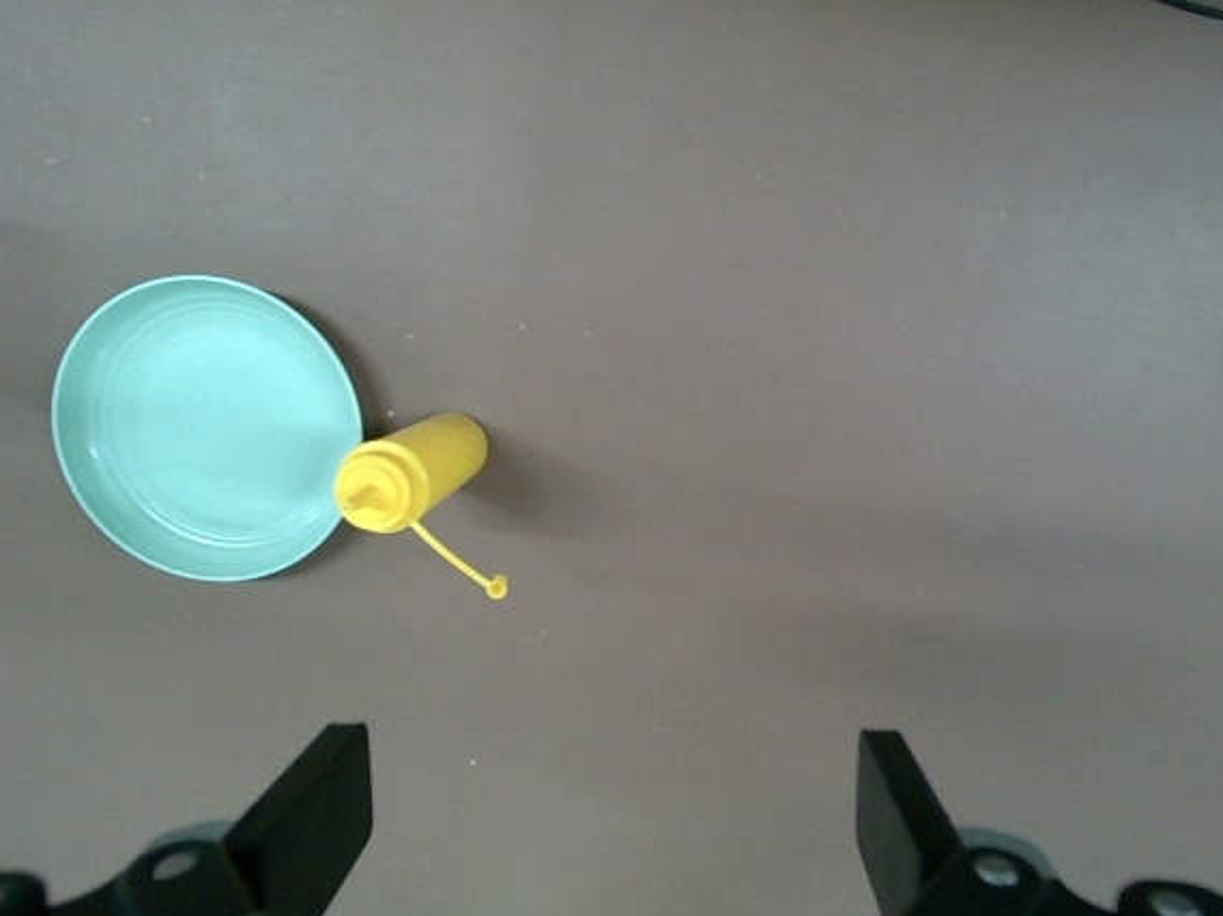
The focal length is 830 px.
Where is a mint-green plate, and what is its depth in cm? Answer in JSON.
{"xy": [200, 424], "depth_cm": 54.6}
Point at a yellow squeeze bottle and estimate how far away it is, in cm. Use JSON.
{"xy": [411, 469], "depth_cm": 41.6}
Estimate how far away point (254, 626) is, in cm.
57.7
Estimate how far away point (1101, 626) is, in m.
0.57
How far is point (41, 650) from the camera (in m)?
0.58
